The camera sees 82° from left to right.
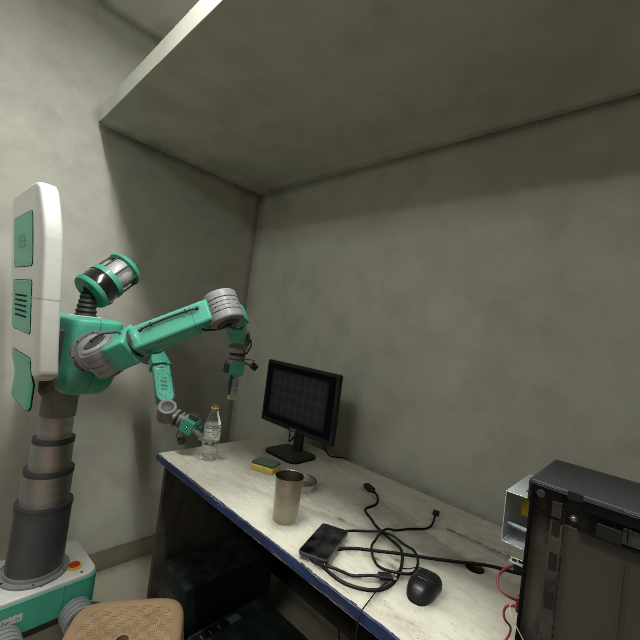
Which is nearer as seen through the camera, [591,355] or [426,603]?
[426,603]

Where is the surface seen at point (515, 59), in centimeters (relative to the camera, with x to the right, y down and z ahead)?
(54.1, -72.1, 101.9)

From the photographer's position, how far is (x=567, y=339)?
1.14 m

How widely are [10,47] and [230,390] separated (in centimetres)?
160.1

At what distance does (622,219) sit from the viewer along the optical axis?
3.548 ft

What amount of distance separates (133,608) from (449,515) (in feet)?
3.20

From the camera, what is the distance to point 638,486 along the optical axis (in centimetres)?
64.1

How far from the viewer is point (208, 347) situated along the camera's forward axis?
7.079 ft

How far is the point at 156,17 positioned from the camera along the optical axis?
1700 millimetres

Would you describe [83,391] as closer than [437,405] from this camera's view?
Yes

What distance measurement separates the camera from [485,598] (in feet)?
2.70

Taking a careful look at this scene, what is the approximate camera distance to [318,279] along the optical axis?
1.91 meters

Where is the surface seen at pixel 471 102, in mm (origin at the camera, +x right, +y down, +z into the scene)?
(502, -720, 1218)

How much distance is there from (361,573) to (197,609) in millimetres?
825

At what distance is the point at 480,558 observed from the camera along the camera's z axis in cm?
97.8

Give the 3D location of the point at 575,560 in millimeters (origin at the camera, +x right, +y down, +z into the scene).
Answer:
(396, 372, 570)

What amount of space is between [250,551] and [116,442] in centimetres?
85.8

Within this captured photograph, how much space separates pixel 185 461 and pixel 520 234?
4.773 ft

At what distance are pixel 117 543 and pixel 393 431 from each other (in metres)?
1.53

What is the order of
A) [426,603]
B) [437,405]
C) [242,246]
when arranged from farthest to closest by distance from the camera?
[242,246]
[437,405]
[426,603]

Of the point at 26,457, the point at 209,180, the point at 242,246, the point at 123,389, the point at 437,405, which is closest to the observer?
the point at 437,405

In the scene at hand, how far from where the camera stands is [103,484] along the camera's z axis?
5.903 feet

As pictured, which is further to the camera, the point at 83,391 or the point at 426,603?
the point at 83,391
